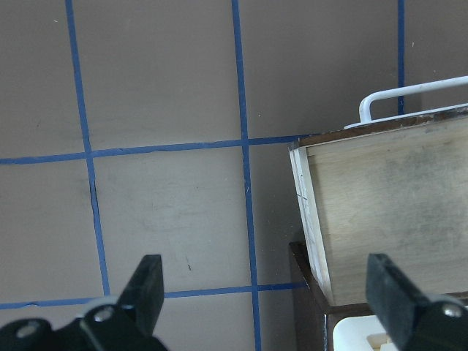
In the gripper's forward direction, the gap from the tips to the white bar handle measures 9.6 inches.
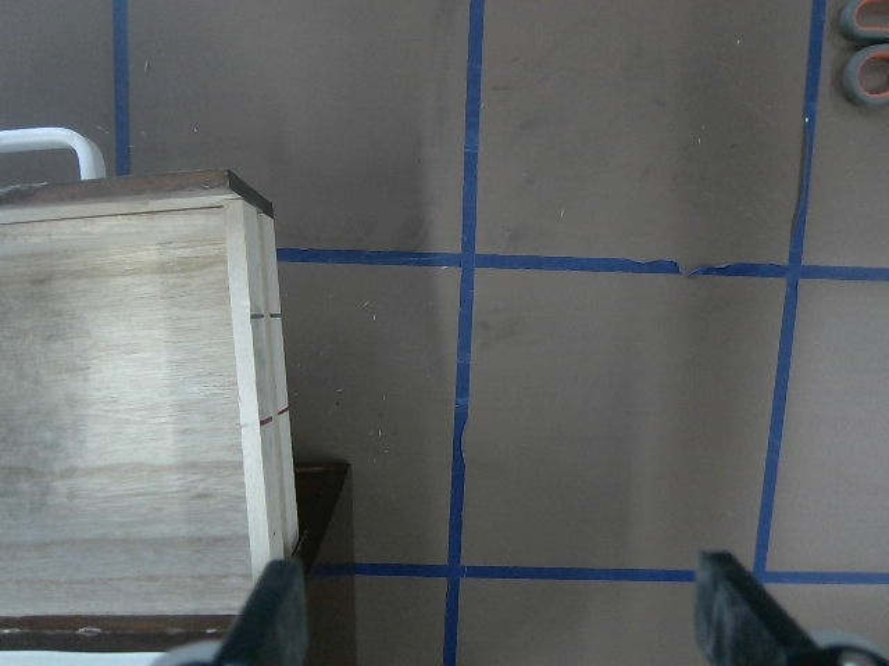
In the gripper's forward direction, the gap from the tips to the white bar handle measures 6.8 inches.
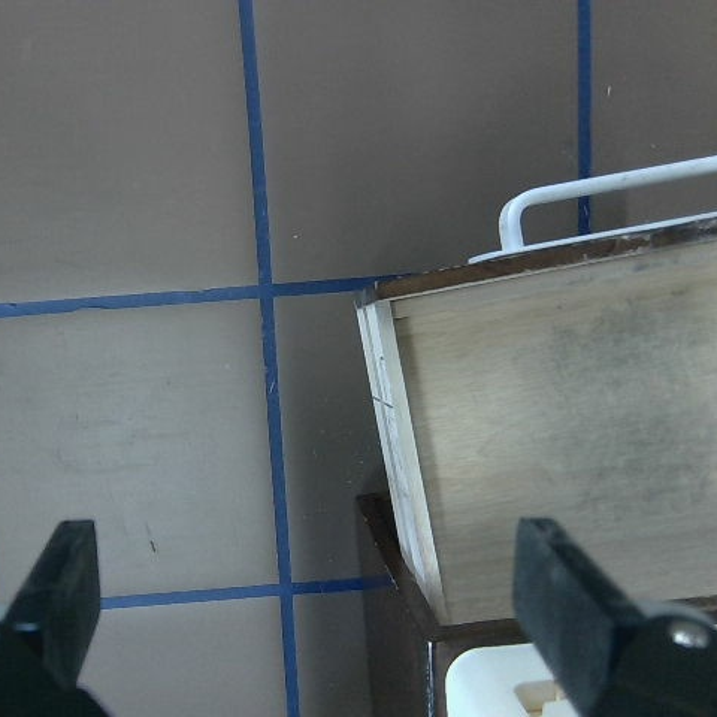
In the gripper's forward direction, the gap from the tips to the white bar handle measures 9.3 inches.
